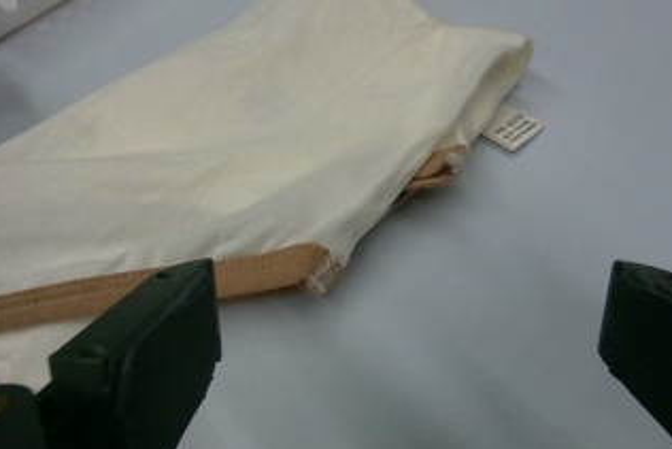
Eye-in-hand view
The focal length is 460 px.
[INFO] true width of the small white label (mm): 16
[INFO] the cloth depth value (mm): 198
